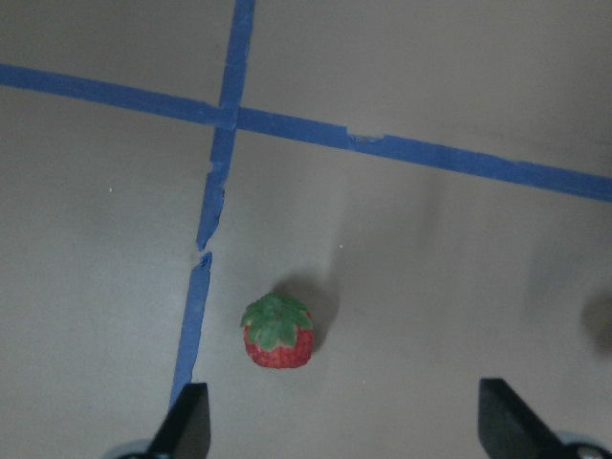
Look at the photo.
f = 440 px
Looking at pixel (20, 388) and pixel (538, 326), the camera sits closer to pixel (538, 326).
